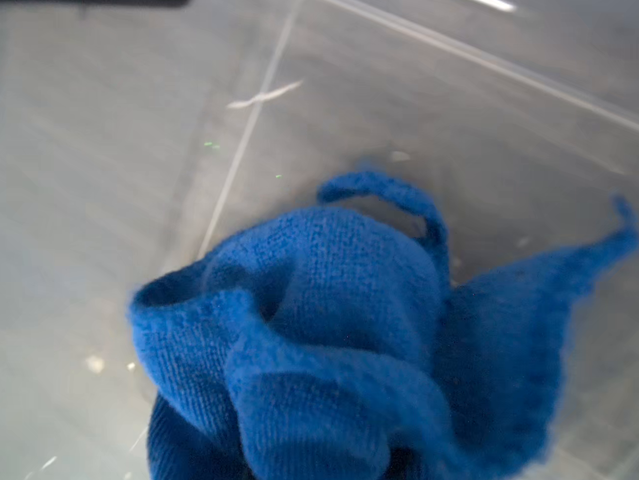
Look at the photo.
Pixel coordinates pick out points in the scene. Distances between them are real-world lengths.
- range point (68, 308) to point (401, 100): 142 mm.
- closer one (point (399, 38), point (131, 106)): Point (399, 38).
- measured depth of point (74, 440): 140 mm.
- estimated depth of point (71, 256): 126 mm.
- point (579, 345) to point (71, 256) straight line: 171 mm.
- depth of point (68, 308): 130 mm.
